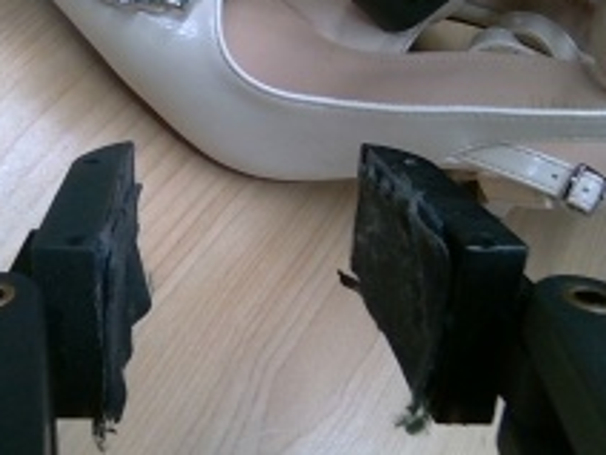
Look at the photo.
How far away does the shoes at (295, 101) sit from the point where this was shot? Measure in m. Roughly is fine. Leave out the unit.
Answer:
0.18
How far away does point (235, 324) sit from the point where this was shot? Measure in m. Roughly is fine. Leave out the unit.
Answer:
0.19
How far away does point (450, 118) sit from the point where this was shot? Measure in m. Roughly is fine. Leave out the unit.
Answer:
0.17
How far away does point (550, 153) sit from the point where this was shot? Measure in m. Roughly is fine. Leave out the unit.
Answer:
0.19
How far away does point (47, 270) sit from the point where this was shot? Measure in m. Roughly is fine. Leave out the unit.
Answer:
0.07
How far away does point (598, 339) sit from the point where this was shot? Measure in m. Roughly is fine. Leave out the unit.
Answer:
0.07
